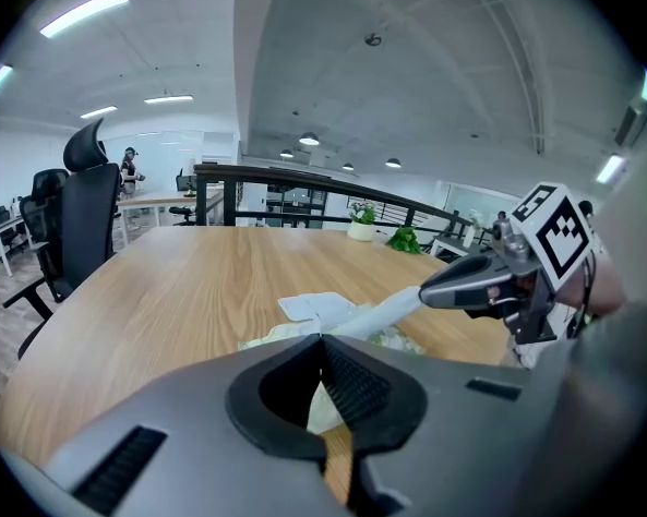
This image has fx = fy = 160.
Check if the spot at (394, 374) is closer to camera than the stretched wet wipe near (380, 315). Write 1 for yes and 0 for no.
1
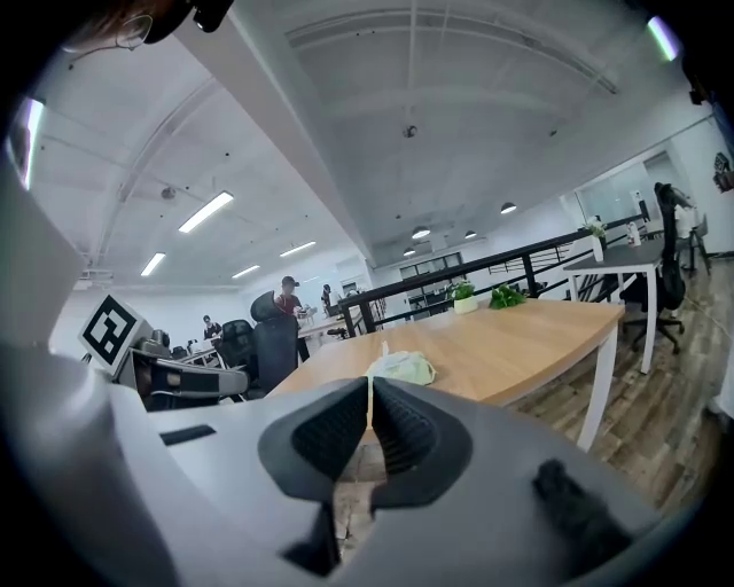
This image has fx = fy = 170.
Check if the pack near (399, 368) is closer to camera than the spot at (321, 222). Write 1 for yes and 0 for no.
1
